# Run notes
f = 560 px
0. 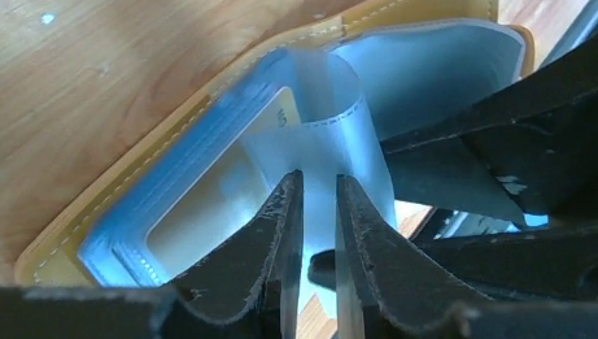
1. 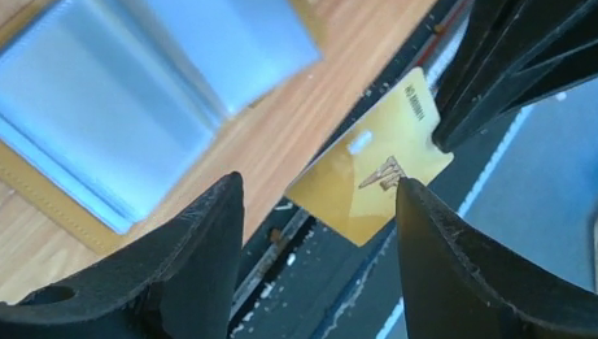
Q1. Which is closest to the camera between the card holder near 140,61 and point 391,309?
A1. card holder near 140,61

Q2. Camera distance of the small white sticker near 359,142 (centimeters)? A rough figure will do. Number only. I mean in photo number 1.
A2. 17

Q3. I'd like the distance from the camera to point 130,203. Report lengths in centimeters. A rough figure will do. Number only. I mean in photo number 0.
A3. 13

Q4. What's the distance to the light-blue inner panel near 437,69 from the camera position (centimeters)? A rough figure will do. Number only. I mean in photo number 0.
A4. 17

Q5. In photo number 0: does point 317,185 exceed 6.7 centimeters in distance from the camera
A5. Yep

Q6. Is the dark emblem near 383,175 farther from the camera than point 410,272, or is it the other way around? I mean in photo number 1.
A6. dark emblem near 383,175

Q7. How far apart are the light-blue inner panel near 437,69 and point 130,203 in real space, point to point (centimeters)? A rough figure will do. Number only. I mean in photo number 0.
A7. 10

